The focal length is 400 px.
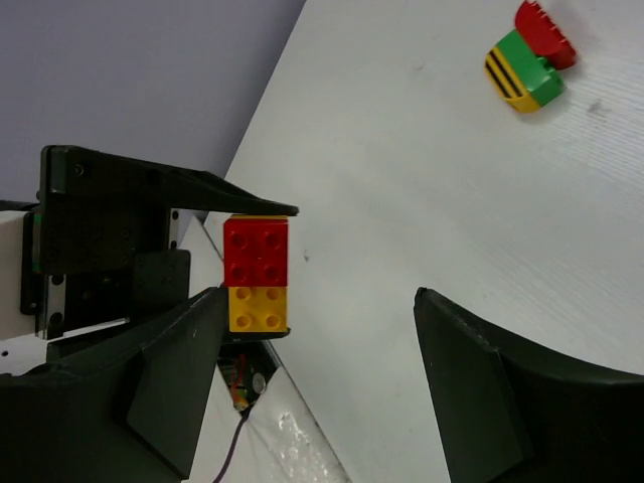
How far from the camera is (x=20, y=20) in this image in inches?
19.88

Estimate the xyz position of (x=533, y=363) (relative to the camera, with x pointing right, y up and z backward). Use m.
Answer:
(0.041, -0.024, -0.075)

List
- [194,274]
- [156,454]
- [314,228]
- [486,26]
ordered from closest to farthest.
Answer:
[156,454] → [486,26] → [314,228] → [194,274]

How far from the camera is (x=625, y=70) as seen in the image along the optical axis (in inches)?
12.03

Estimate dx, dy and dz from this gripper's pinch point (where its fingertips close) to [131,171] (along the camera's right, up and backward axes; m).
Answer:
(-0.092, 0.054, -0.045)

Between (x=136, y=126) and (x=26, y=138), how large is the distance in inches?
6.06

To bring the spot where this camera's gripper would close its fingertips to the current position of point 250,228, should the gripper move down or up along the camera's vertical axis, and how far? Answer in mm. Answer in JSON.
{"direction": "up", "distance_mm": 26}

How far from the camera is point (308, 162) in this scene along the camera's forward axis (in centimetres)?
56.9

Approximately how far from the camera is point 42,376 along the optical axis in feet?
0.216

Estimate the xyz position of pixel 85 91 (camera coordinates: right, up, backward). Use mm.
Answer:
(-348, 222, -585)

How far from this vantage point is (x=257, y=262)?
0.628ft

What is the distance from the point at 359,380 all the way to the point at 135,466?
397 mm

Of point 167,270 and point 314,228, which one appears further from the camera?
point 314,228

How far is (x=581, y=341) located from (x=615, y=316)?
30 mm

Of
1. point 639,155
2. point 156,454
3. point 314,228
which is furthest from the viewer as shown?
point 314,228

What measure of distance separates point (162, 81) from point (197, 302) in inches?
24.23

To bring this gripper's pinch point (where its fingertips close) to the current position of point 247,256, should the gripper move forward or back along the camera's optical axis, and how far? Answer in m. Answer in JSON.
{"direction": "forward", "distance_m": 0.042}

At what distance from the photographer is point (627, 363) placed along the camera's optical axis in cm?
28.1

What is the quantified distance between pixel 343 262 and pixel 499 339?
15.87 inches

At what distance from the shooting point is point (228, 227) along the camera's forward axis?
0.190 meters

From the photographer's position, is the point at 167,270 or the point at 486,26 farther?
the point at 486,26

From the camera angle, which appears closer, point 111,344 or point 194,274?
point 111,344

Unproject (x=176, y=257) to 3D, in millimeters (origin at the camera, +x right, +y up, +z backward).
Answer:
(-92, -11, -256)

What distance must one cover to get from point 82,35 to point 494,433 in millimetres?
674

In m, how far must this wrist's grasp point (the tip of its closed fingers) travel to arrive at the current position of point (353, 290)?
0.332

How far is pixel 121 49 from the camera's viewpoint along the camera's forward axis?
578mm

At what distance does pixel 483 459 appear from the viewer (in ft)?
0.283
